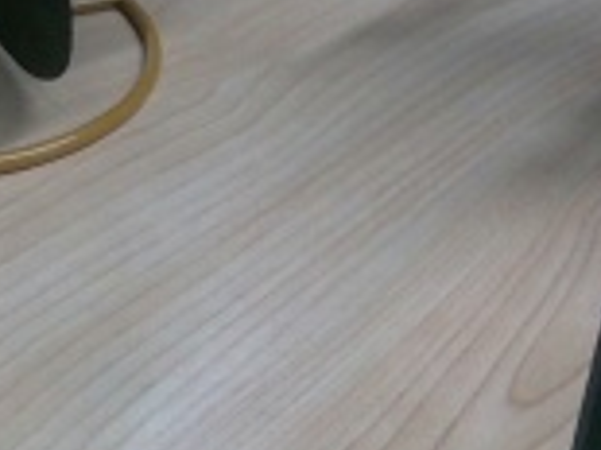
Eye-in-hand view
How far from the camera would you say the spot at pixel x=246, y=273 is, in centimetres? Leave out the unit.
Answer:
21.2
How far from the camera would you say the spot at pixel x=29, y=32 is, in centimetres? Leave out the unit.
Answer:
21.4
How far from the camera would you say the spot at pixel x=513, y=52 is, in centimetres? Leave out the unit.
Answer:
34.1
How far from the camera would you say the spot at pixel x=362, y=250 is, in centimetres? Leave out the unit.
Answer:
23.0
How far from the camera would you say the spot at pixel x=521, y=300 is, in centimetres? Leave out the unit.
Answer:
22.8
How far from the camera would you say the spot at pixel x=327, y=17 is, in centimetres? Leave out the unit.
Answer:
33.7
